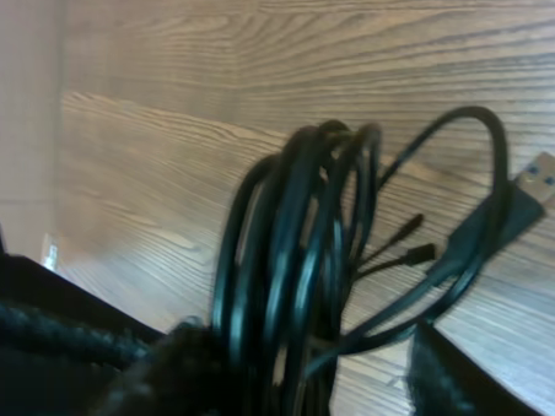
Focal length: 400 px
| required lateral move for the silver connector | Right |
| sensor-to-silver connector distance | 271 millimeters |
